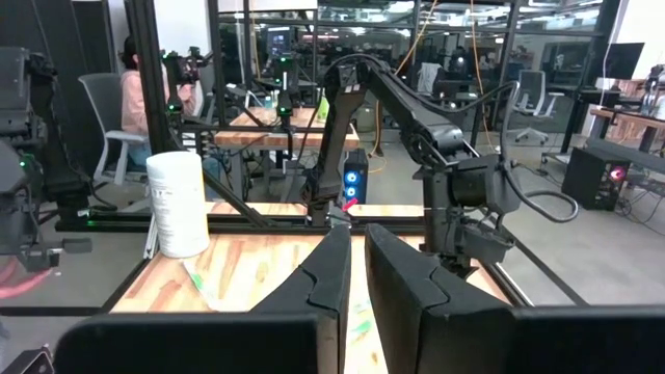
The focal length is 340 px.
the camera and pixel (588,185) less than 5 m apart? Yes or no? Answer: Yes.
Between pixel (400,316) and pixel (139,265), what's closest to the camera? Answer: Pixel (400,316).
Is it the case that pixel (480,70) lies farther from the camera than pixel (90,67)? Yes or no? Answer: Yes.
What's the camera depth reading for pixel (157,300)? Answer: ~0.61 m.
